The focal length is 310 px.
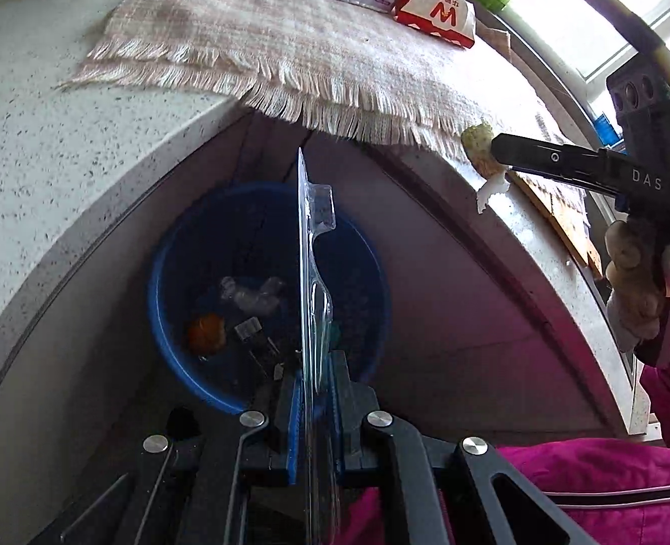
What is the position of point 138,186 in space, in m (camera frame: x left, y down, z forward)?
(0.108, -0.049, 0.142)

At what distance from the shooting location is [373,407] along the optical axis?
8.4 cm

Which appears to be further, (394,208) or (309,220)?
(394,208)

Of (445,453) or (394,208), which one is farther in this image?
(394,208)

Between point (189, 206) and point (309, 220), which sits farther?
point (189, 206)

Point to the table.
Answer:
[10, 164]

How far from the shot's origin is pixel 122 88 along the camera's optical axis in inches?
5.24

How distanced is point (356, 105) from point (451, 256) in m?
0.204

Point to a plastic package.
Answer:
(316, 275)

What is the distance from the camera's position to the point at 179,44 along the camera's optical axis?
154mm

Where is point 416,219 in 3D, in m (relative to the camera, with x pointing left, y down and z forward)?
(-0.090, -0.058, 0.328)

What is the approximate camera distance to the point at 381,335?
32.5 centimetres

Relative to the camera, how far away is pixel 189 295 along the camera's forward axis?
426mm

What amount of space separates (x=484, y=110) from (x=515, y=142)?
164mm

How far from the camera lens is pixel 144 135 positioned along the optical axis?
0.133 metres

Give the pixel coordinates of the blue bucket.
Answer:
(171, 285)

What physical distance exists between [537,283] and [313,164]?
27.7 centimetres

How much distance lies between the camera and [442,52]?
1.020ft

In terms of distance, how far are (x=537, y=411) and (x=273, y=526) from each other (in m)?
0.495

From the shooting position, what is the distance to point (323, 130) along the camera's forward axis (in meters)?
0.209
